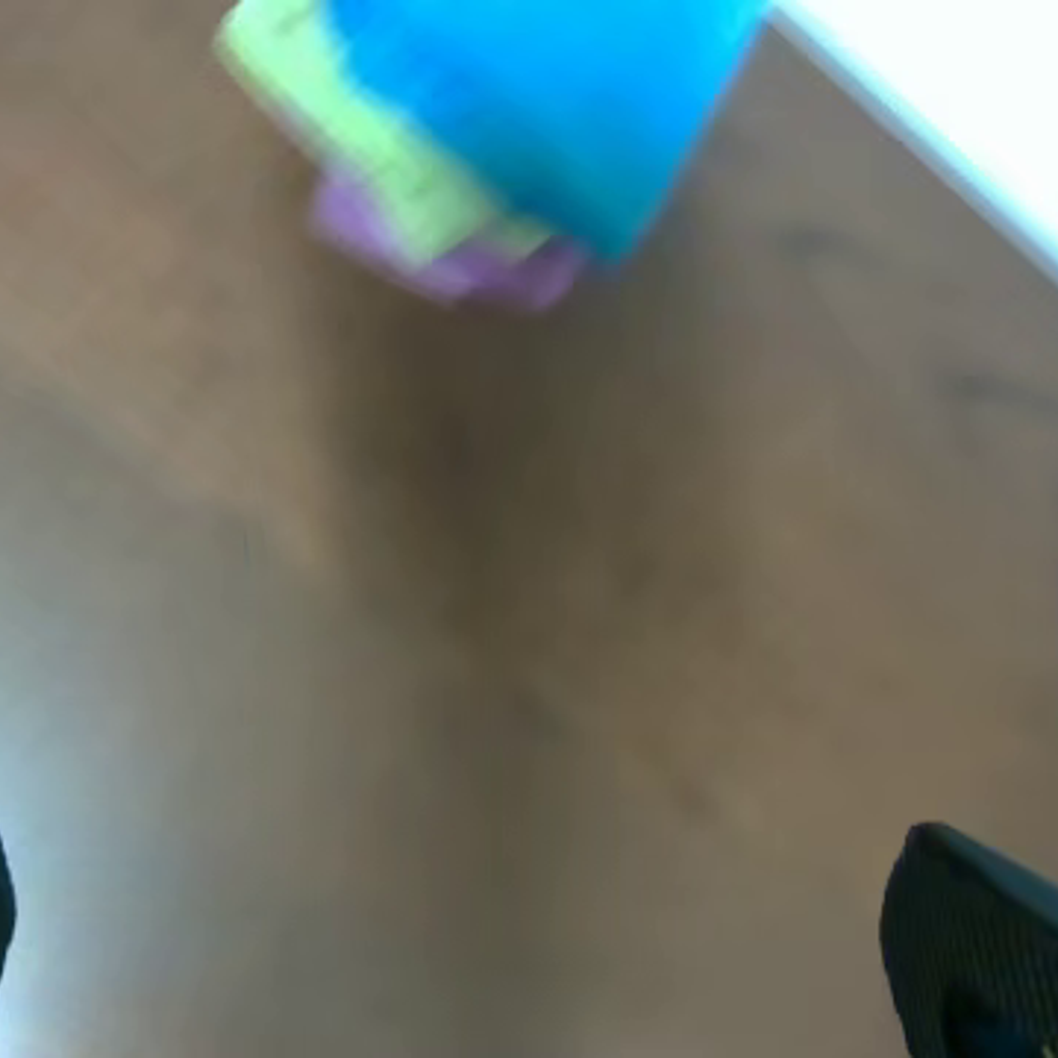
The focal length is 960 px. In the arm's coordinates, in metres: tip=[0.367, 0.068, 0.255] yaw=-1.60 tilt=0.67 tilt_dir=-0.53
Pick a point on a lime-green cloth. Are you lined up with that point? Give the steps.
Lime-green cloth: at (421, 216)
Going straight down, the gripper lands at: (176, 703)
Error right in the picture ≈ 0.070 m
Error up in the picture ≈ 0.170 m
Picture right, in the arm's axes = (cos(yaw), sin(yaw)) = (cos(-1.60), sin(-1.60)) = (-0.029, -1.000)
Picture up, in the arm's axes = (-sin(yaw), cos(yaw)) = (1.000, -0.029)
Move = error right × picture right + error up × picture up = 0.070 × (-0.029, -1.000) + 0.170 × (1.000, -0.029) = (0.168, -0.075) m
Goal = tip + move = (0.367, 0.068) + (0.168, -0.075) = (0.535, -0.007) m
Distance to move = √(0.168² + (-0.075)²) = 0.184 m
Lined up (within 0.02 m)? 0.184 ≥ 0.02, so no
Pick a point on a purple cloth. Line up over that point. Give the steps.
Purple cloth: at (495, 277)
Going straight down, the gripper lands at: (176, 703)
Error right in the picture ≈ 0.106 m
Error up in the picture ≈ 0.160 m
Picture right, in the arm's axes = (cos(yaw), sin(yaw)) = (cos(-1.60), sin(-1.60)) = (-0.029, -1.000)
Picture up, in the arm's axes = (-sin(yaw), cos(yaw)) = (1.000, -0.029)
Move = error right × picture right + error up × picture up = 0.106 × (-0.029, -1.000) + 0.160 × (1.000, -0.029) = (0.157, -0.111) m
Goal = tip + move = (0.367, 0.068) + (0.157, -0.111) = (0.524, -0.043) m
Distance to move = √(0.157² + (-0.111)²) = 0.192 m
Already lined up (within 0.02 m)? 0.192 ≥ 0.02, so no
